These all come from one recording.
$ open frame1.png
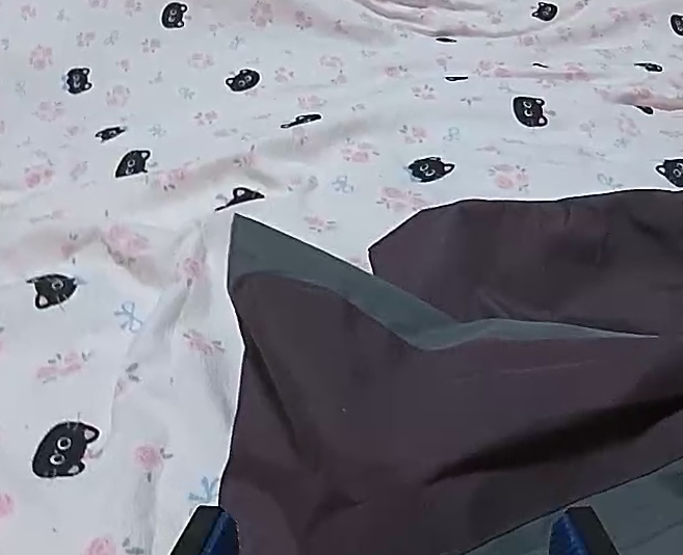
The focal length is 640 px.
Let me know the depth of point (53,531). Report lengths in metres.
0.194
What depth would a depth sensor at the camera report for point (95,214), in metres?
0.387
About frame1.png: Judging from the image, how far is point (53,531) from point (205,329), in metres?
0.115
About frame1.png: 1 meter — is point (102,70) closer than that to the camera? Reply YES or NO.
YES
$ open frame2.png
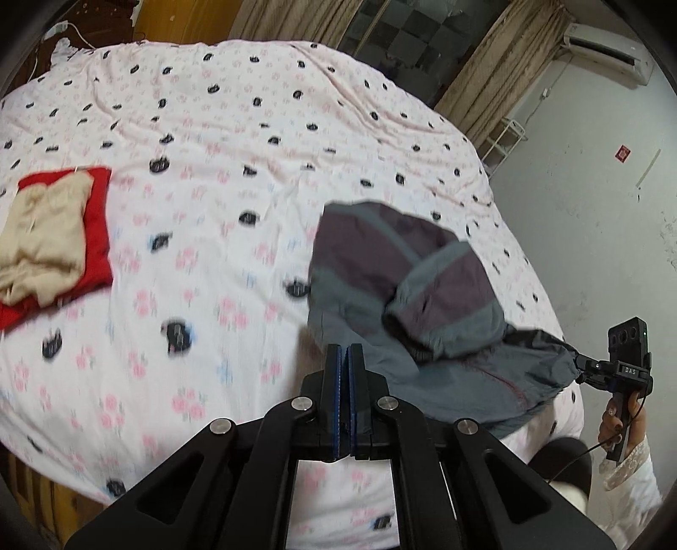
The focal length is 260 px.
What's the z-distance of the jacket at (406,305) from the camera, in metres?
0.260
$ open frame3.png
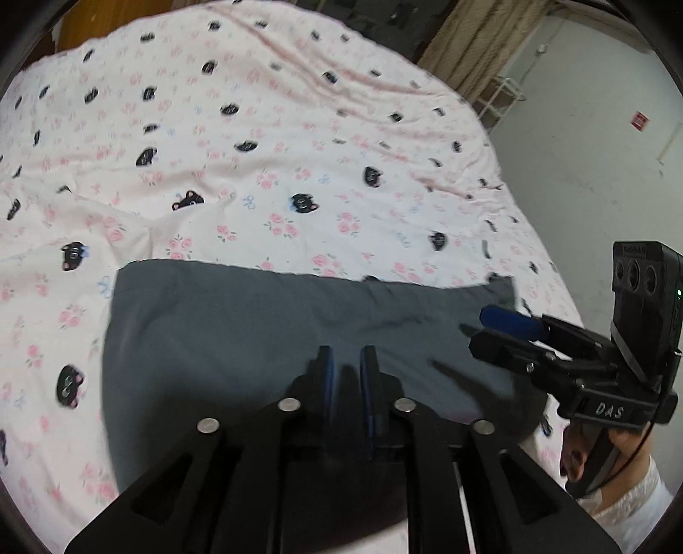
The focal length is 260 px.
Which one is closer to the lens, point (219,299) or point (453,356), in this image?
point (219,299)
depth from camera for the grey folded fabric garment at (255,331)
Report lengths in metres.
0.120
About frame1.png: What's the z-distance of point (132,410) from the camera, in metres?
0.243
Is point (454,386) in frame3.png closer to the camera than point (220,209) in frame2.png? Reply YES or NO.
YES
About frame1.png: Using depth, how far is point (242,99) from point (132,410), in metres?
0.380
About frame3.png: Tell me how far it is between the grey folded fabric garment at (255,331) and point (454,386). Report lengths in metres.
0.120
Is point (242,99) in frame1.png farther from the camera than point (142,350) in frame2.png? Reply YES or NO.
YES
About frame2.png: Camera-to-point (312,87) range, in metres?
0.589
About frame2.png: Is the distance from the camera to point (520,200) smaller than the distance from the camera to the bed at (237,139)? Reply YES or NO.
NO
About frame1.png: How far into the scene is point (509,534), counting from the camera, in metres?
0.140
